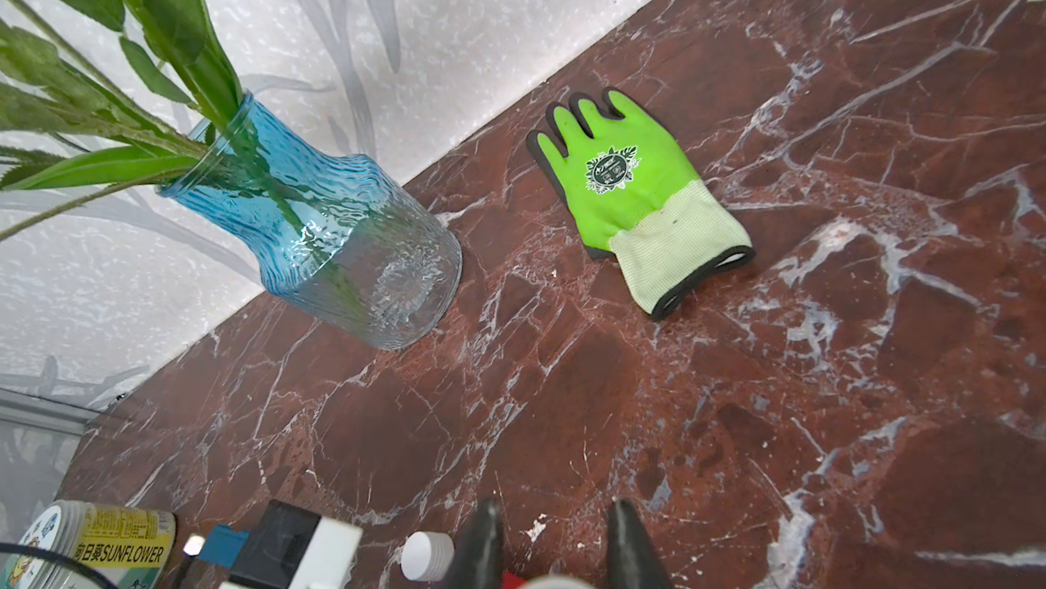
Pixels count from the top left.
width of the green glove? 94 millimeters.
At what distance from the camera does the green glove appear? 313 millimeters.
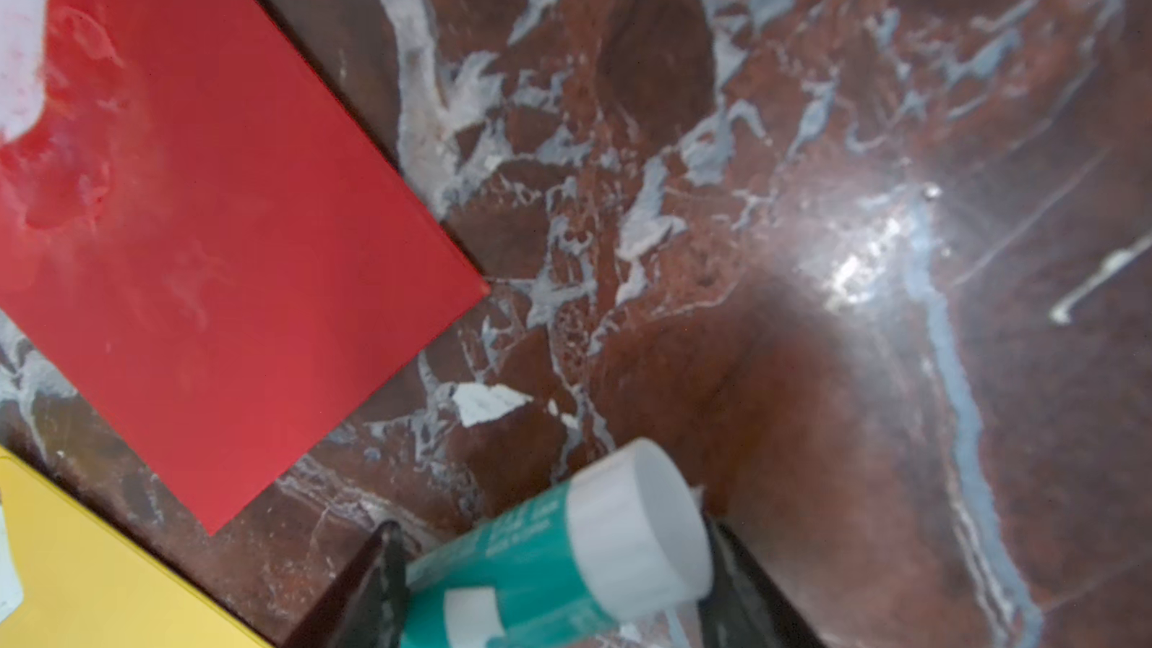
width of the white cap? 20 millimeters.
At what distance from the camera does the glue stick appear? 72 millimeters.
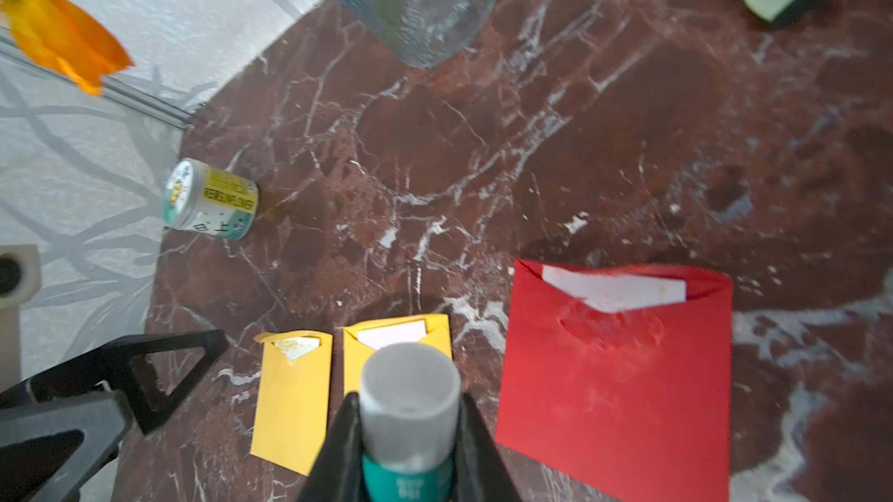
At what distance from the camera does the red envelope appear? 191 millimeters.
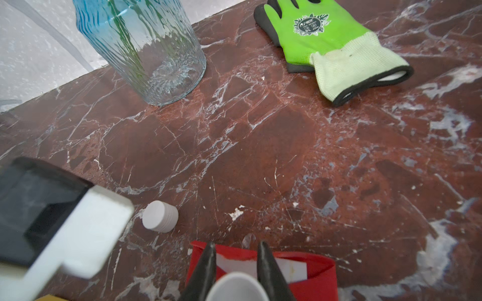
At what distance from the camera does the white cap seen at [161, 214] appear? 150 millimeters.
